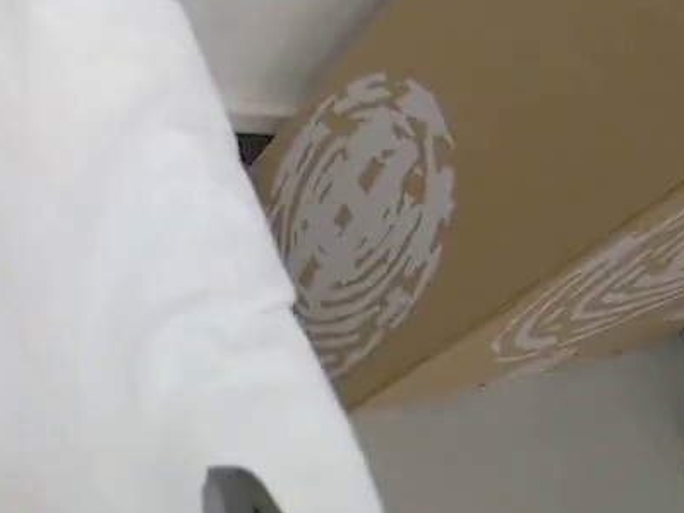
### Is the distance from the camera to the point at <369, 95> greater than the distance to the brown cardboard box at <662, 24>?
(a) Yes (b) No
a

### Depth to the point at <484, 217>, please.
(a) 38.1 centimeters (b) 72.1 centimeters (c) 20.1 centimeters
b

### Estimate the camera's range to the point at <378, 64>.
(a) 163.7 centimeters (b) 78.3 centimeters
b

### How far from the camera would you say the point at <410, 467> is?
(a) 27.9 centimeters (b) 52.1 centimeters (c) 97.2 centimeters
c

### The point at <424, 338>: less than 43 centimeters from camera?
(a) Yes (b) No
b

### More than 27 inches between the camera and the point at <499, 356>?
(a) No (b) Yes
b

